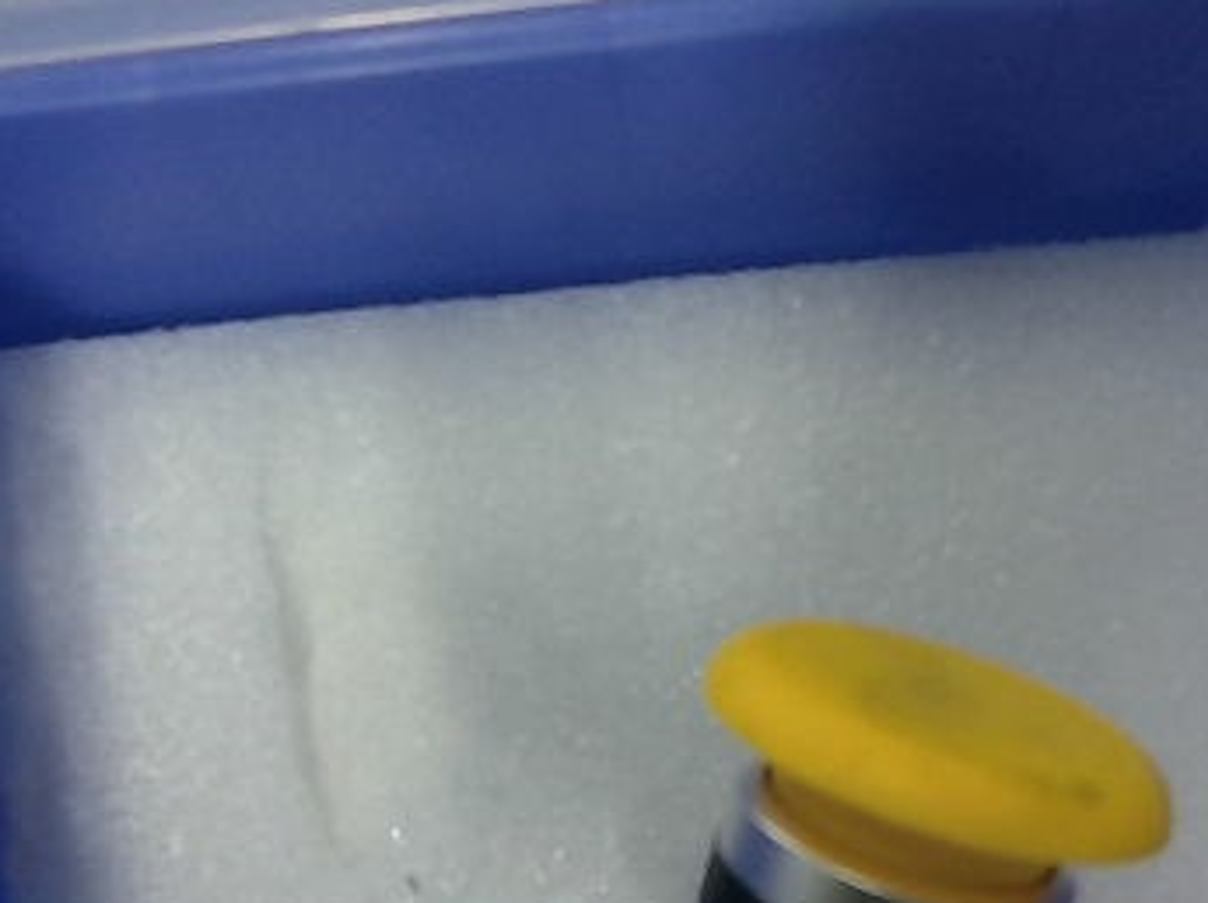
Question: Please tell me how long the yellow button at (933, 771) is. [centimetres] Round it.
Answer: Around 4 cm, longest side.

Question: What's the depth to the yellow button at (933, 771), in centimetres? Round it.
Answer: Estimated at 12 cm.

